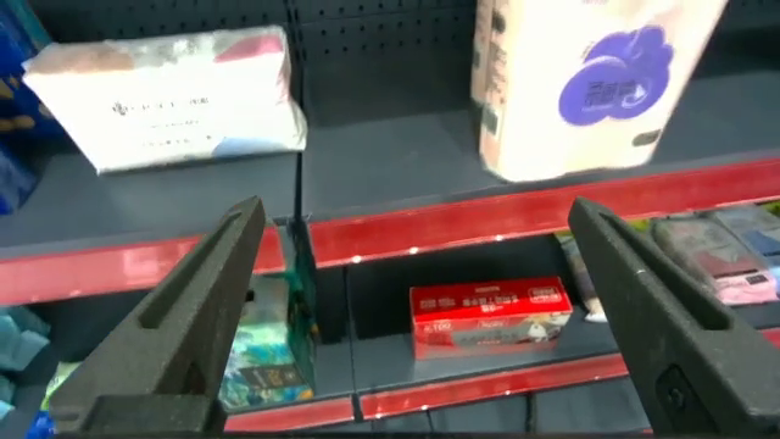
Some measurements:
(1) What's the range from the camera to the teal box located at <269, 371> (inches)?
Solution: Roughly 21.0 inches.
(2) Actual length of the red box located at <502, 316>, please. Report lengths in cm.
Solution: Roughly 23.8 centimetres.
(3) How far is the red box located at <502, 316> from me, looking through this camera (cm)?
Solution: Roughly 59.0 centimetres.
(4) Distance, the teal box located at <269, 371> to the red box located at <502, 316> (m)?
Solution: Roughly 0.339 metres.
